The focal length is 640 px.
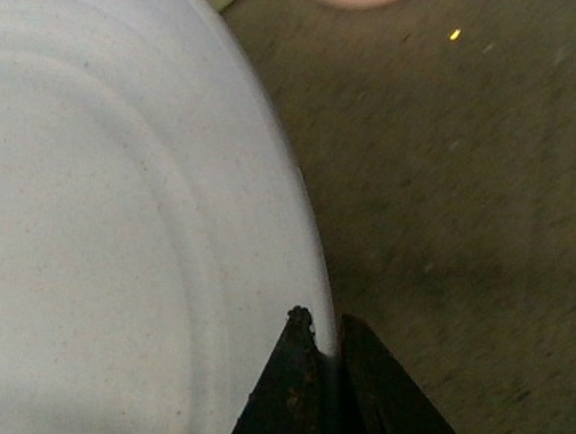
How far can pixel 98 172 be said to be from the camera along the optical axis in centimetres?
13.6

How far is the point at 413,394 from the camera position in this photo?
0.08 meters

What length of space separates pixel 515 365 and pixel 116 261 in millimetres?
188

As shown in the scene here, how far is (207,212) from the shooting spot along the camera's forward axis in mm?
123

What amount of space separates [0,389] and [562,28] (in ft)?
1.01

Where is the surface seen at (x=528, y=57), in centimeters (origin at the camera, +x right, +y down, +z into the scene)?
(12.1, -8.1, 32.5)

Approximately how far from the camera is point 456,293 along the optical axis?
281 mm

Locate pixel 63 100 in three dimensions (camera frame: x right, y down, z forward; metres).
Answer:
(-0.051, -0.027, 0.143)

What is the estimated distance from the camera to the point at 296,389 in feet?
0.27

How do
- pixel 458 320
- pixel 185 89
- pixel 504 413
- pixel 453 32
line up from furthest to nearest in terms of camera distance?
pixel 453 32
pixel 458 320
pixel 504 413
pixel 185 89

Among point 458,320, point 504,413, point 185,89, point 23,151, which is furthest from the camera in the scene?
point 458,320

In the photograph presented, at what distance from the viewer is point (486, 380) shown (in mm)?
261

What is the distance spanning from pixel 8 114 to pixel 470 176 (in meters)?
0.22

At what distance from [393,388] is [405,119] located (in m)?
0.26

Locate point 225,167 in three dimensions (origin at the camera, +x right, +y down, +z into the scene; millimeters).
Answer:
(-12, -9, 120)

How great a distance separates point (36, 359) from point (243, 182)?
0.06 m

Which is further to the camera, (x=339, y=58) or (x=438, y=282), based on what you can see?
(x=339, y=58)

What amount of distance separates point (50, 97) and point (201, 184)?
0.05 m

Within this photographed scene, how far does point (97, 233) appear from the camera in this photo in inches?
5.26

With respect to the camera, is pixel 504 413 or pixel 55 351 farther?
pixel 504 413

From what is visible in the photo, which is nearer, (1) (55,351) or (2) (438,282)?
(1) (55,351)

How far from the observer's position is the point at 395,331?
281 mm

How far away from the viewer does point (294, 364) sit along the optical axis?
8.6 centimetres
